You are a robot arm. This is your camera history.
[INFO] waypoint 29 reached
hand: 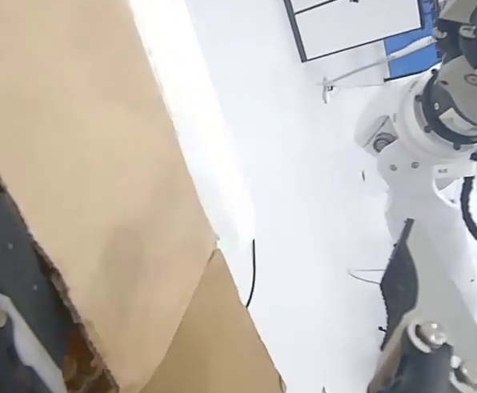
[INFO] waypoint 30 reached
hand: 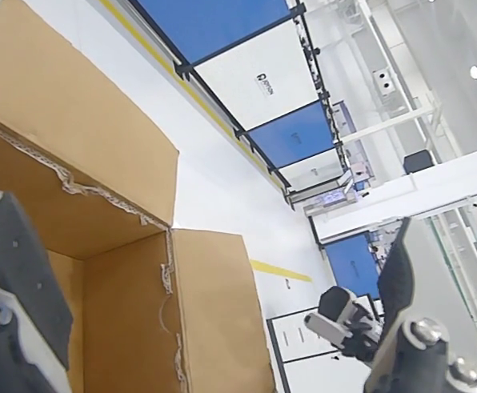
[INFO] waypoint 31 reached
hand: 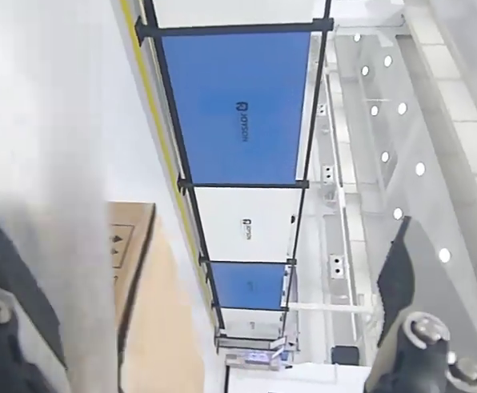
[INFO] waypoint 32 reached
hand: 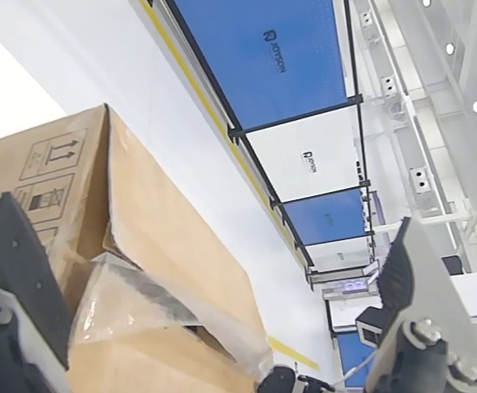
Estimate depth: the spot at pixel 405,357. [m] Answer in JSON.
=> {"estimate_m": 0.08}
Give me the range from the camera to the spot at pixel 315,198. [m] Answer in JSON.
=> {"estimate_m": 3.84}
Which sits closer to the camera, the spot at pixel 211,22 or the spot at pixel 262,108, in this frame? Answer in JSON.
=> {"estimate": "spot at pixel 211,22"}
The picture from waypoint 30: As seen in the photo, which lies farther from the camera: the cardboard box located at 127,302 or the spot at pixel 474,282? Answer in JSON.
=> {"estimate": "spot at pixel 474,282"}
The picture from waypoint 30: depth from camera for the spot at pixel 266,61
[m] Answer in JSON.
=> {"estimate_m": 3.08}
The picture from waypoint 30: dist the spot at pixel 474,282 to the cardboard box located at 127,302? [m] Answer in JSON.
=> {"estimate_m": 7.09}
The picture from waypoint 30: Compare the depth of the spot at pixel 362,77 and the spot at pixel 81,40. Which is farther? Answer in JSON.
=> {"estimate": "spot at pixel 362,77"}
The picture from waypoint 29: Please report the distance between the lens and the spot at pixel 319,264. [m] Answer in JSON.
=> {"estimate_m": 2.62}
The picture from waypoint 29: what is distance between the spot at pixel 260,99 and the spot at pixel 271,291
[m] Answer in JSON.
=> {"estimate_m": 1.05}
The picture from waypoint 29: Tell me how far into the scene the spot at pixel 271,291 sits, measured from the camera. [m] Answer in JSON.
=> {"estimate_m": 2.03}
